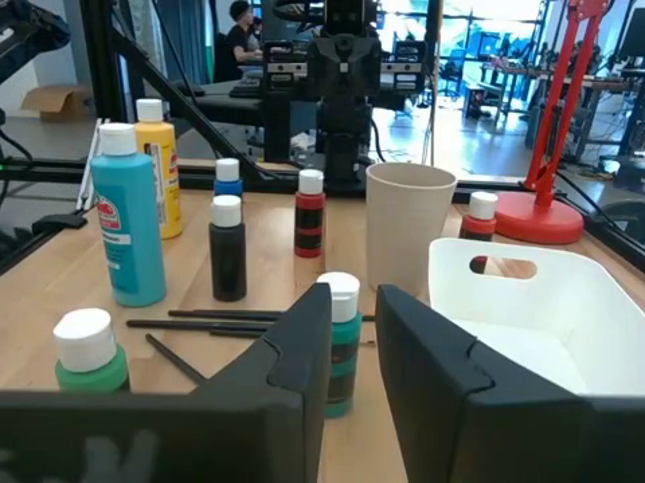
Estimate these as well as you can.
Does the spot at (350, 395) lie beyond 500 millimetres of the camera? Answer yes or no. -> No.
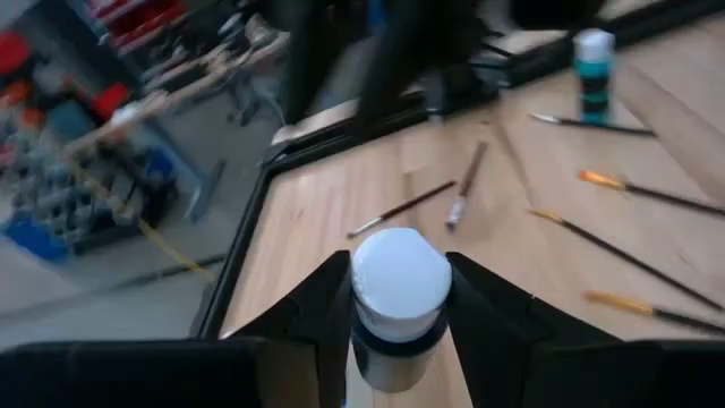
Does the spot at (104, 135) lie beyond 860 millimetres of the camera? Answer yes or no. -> Yes.
